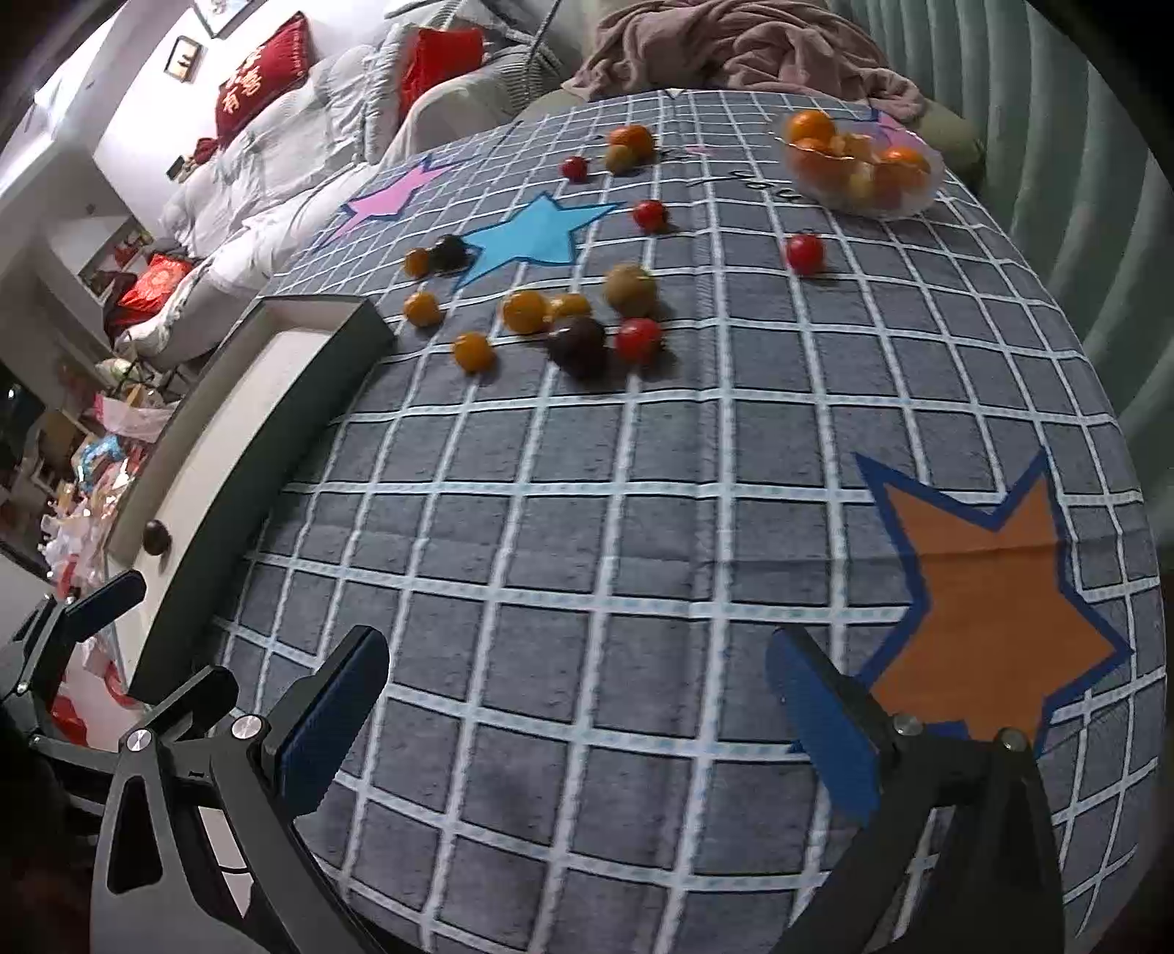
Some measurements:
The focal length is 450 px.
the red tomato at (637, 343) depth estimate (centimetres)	17.5
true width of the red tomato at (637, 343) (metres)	0.018
